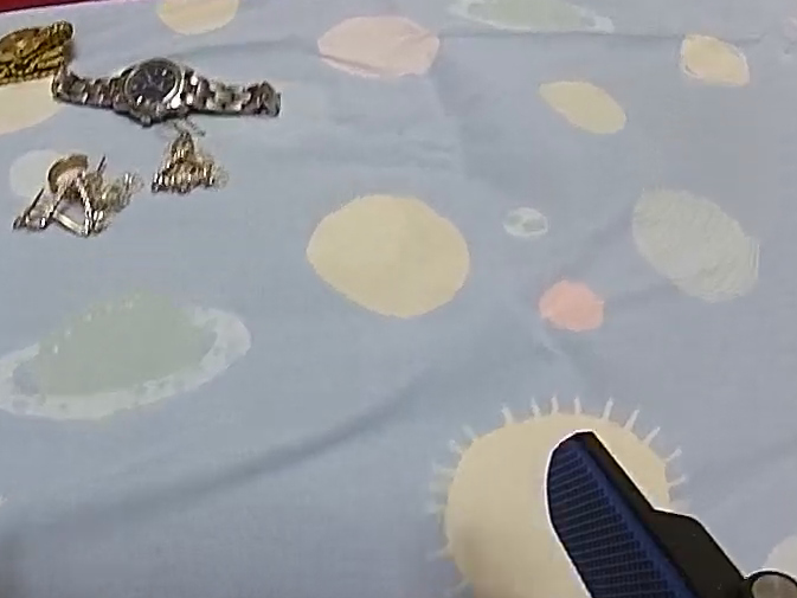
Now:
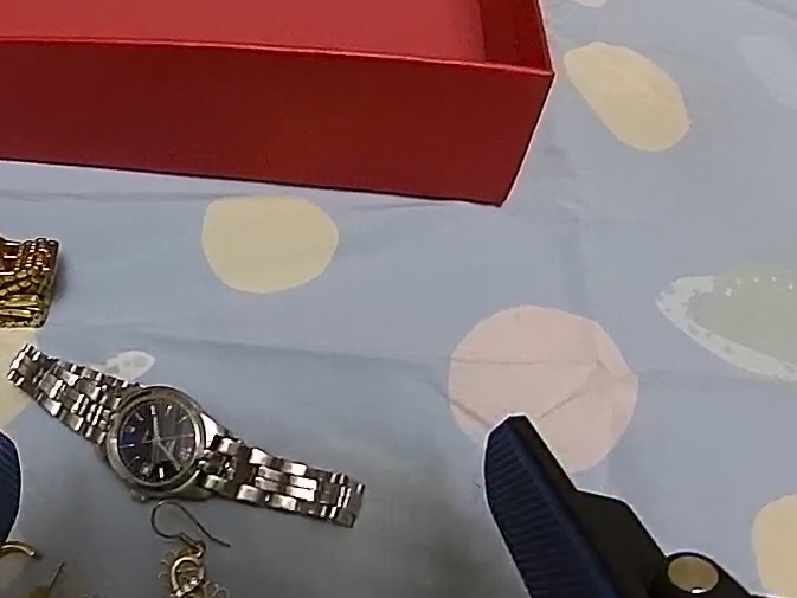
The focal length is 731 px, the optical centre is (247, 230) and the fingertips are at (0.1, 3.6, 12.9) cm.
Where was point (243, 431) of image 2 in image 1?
[202, 84]
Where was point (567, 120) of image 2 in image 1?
out of view
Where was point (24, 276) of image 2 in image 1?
[54, 35]
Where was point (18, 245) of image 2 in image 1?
[46, 27]
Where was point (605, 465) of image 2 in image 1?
[429, 72]
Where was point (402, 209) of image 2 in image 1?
out of view
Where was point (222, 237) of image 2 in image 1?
[169, 11]
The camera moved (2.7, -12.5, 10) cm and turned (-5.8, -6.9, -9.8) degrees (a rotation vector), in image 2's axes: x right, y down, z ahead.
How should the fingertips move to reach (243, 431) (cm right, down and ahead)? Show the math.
Match in image 1: (202, 84)
Lens distortion: small
Without the rotation = (202, 84) rotated by (5.8, 6.9, 9.8) degrees = (322, 7)
Parallax in y = 7 - 431 = -424 px
Pixels from centre = 7 - 230 = -223 px
Depth = (focal length * move down - pixels from centre * move ahead) / parallax = (731 * (-12.5) - (-223) * 10) / (-424) = (-9137.5 - (-2230)) / (-424) = -6907.5 / (-424) = 16.3 cm
Right of the camera = (x - centre x) * depth / focal length = (243 - 247) * 16.3 / 731 = -0.1 cm
Down from the camera = (y - centre y) * depth / focal length = (431 - 230) * 16.3 / 731 = 4.5 cm
Offset = (right, down, depth) - fingertips = (-0.1, 4.5, 16.3) - (0.1, 3.6, 12.9) = (-0.2, 0.9, 3.4) cm
Is that point where the fingertips would close? no
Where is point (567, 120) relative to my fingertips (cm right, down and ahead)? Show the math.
Match in image 1: out of view, so can't triangulate
Depth by eye: about 21.1 cm
Right of the camera: about 10.0 cm
Down from the camera: about -3.5 cm
Offset = (right, down, depth) - fingertips = (10.0, -3.5, 21.1) - (0.1, 3.6, 12.9) = (9.9, -7.1, 8.2) cm
Is that point where the fingertips would close? no
